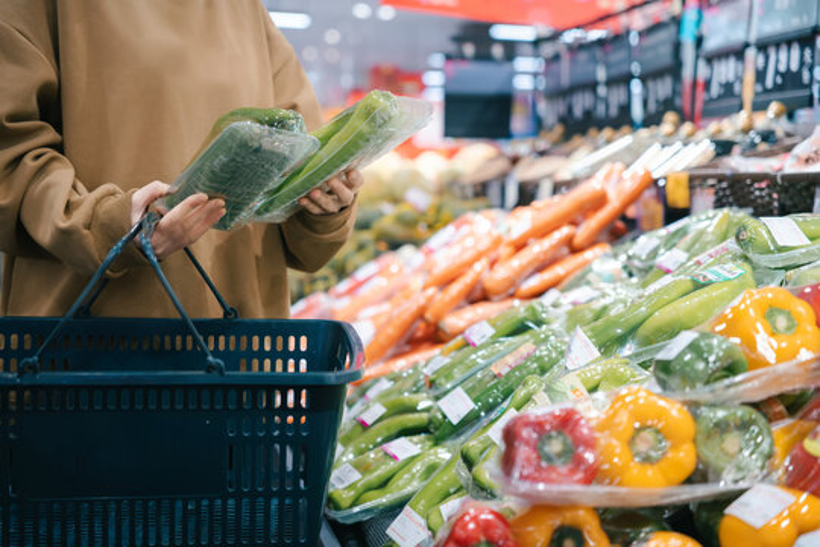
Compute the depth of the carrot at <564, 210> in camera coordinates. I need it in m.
2.3

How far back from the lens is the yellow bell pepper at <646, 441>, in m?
1.2

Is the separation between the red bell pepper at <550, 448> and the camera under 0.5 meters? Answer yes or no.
no

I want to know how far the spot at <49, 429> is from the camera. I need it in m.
1.2

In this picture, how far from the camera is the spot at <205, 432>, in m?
1.2

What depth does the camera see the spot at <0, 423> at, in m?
1.2

